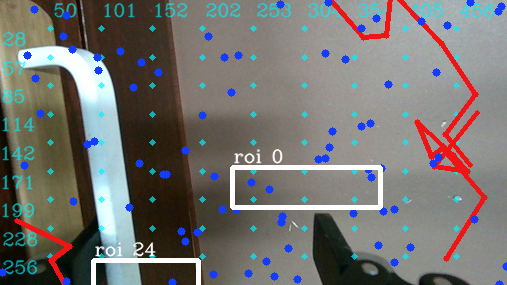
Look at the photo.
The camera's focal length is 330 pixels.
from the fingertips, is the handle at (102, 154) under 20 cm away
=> Yes
